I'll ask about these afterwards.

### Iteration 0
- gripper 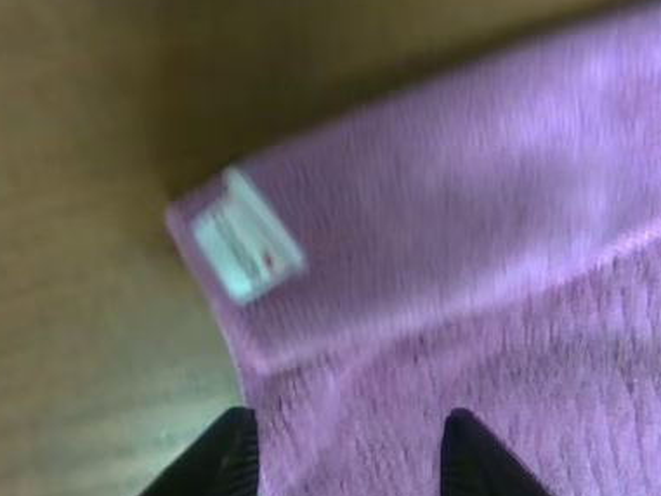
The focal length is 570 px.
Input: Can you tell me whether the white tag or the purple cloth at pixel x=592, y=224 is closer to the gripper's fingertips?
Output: the white tag

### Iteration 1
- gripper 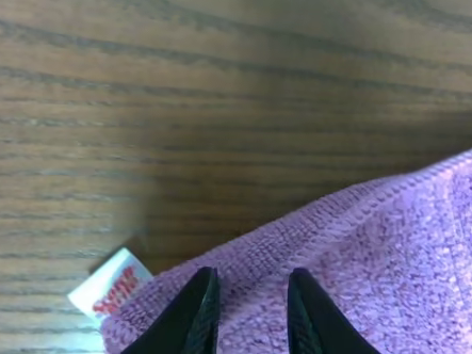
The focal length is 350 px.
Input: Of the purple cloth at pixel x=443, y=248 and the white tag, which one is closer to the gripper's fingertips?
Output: the white tag

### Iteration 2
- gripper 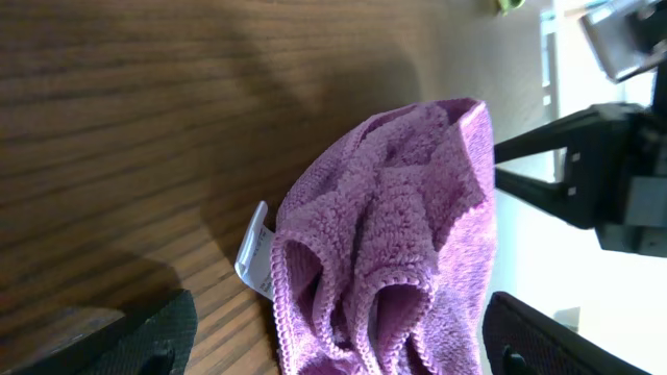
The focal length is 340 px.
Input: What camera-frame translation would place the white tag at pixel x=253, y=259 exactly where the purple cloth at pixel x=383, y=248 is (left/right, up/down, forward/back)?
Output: right by 4.1 centimeters / up by 0.7 centimeters / back by 2.1 centimeters
